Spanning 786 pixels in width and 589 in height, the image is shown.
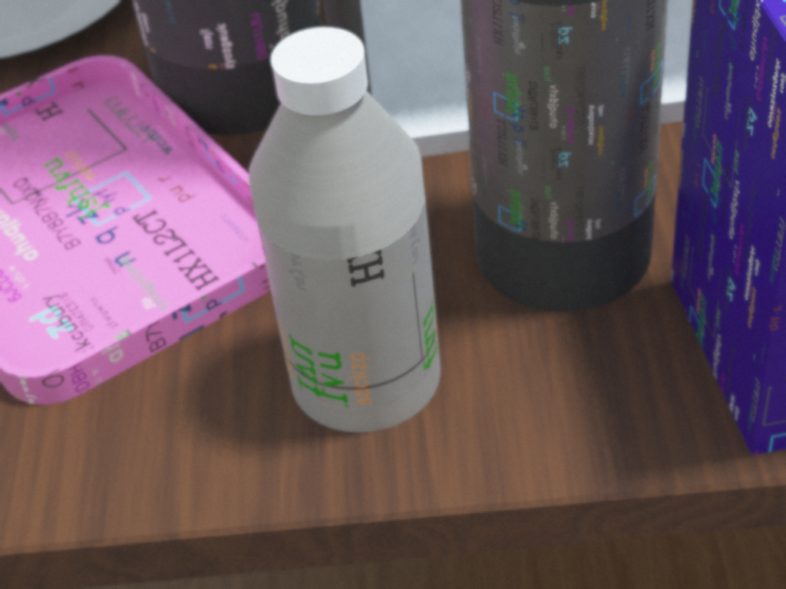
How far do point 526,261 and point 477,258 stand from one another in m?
0.039

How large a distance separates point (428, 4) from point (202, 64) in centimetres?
13.7

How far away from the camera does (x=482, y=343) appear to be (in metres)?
0.570

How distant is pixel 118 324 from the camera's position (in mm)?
592

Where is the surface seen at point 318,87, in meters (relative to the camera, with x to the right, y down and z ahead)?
(-0.024, -0.066, 0.444)

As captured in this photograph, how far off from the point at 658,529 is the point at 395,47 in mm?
293

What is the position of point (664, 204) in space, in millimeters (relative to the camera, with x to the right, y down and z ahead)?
(121, -40, 620)

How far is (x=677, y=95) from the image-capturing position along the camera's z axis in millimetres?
654

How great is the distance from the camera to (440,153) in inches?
25.89

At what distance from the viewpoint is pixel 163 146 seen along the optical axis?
0.674m

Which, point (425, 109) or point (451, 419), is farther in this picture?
point (425, 109)

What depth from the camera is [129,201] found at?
0.648 m

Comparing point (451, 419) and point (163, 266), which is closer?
point (451, 419)

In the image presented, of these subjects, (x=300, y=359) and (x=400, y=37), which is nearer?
(x=300, y=359)

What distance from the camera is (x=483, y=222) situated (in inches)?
22.49

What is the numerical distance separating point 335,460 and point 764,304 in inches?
6.74

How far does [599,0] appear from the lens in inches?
18.58
